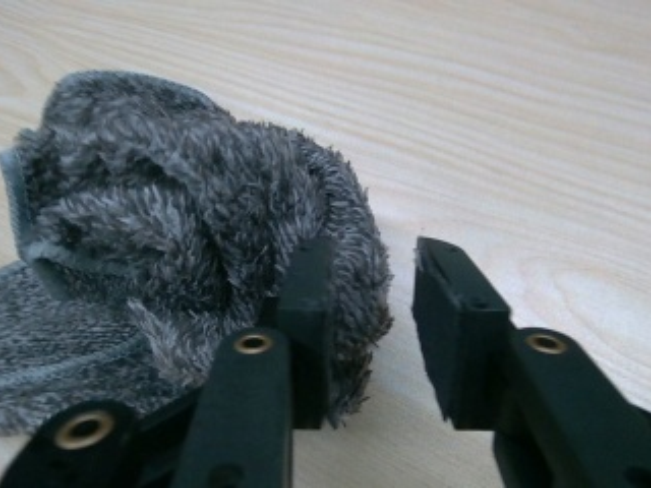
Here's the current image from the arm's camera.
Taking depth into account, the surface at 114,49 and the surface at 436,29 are 19.5cm apart.
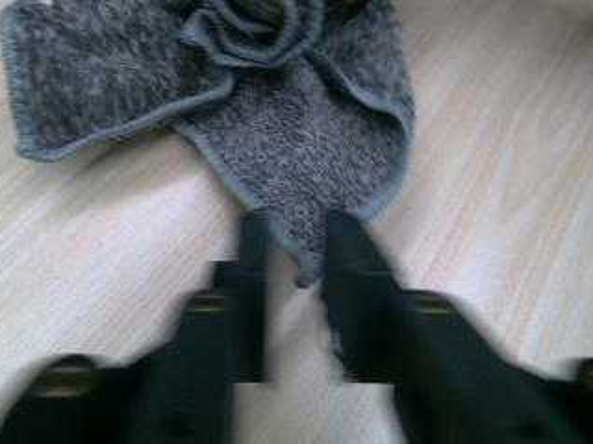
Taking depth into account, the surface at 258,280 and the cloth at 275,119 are 10.3cm apart.
